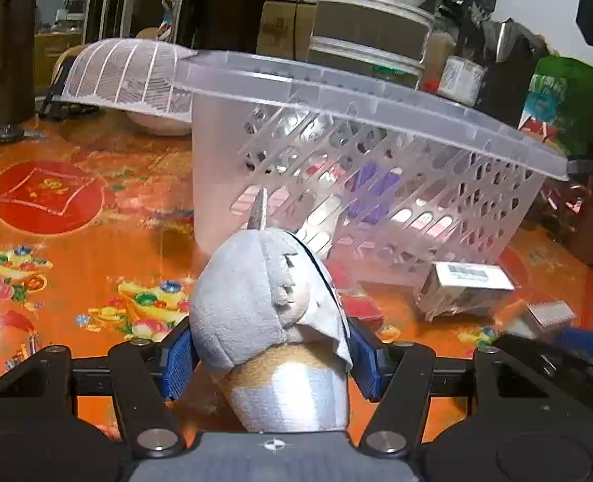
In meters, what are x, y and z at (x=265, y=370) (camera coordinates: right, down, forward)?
(-0.009, 0.037, 0.107)

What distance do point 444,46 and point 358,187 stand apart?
3.158 ft

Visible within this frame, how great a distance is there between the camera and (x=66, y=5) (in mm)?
1433

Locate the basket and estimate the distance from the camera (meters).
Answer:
(364, 159), 0.218 meters

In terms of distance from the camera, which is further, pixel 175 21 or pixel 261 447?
pixel 175 21

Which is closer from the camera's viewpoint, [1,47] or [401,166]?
[401,166]

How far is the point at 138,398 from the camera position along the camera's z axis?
0.070m

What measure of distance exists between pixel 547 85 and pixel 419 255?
3.411 ft

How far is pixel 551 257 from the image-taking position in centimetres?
41.6

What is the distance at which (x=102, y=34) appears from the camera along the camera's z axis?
0.934 metres

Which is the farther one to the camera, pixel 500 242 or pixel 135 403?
pixel 500 242

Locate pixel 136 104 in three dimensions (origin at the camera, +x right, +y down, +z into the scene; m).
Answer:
(-0.175, -0.152, 0.383)

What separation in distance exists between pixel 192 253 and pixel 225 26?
4.100 ft

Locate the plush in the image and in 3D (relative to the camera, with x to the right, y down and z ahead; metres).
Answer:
(271,310), at (-0.007, 0.020, 0.110)

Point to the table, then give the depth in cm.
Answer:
(12, 232), 23.8 cm

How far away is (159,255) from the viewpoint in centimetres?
26.0

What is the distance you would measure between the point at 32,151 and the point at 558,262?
0.660 meters

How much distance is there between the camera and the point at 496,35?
0.506 meters

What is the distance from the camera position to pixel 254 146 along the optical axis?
212 mm

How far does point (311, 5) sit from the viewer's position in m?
1.201
